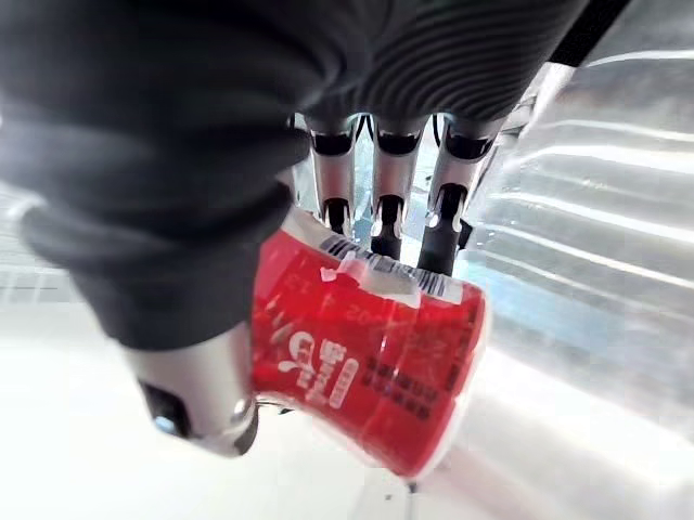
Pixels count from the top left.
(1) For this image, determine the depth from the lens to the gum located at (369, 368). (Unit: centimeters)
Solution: Approx. 8.9 centimeters.
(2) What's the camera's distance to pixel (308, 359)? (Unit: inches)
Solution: Approx. 3.6 inches.
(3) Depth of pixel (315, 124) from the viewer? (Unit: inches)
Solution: Approx. 4.6 inches.
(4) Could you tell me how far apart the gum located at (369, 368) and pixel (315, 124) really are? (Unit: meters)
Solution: Approx. 0.086 meters.
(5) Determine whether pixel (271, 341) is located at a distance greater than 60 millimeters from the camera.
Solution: Yes.
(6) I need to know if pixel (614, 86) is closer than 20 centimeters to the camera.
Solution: No.
